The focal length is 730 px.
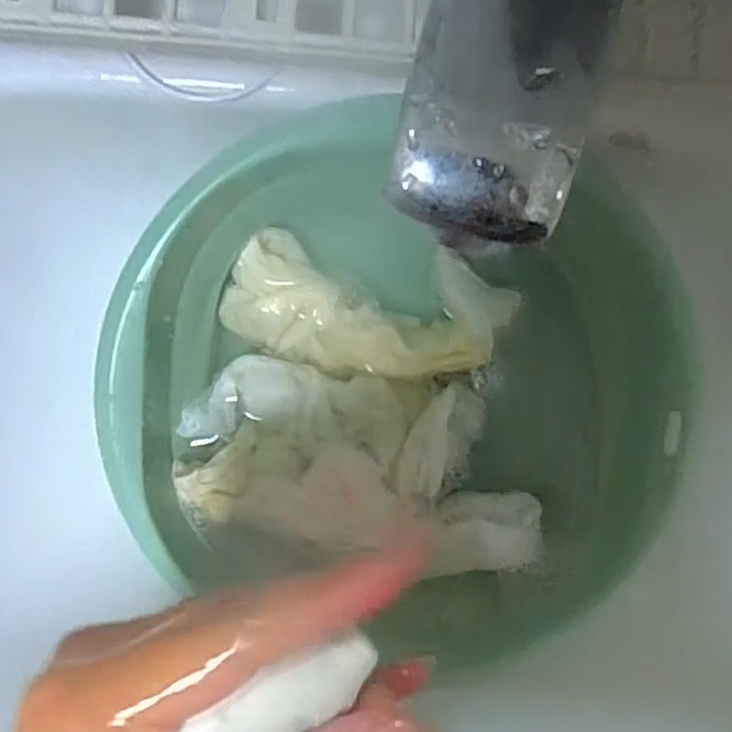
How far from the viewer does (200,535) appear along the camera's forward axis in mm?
340

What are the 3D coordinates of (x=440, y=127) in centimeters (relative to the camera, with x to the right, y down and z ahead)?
(1.6, -5.2, 16.1)

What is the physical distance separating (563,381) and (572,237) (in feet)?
0.230

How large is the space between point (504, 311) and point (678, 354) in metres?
0.078

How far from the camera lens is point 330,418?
34.5 centimetres

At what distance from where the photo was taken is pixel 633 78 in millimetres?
293

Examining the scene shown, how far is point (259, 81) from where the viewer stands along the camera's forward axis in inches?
11.16

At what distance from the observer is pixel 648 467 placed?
33.2cm

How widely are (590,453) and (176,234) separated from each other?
0.708 ft

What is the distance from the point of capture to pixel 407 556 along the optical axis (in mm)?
341

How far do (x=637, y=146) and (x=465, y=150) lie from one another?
0.548ft

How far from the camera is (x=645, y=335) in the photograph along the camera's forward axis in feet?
1.065

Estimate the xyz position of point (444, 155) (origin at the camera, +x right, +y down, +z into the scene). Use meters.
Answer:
(0.017, -0.047, 0.162)

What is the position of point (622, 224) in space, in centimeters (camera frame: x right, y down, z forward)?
(11.1, -6.1, 31.6)

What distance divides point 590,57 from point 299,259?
204 mm

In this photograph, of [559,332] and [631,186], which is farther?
[559,332]

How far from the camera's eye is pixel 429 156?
162mm

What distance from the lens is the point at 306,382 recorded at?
13.66 inches

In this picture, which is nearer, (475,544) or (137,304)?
(137,304)

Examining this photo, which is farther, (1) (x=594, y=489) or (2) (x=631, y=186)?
(1) (x=594, y=489)

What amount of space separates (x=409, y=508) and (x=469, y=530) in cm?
3.3
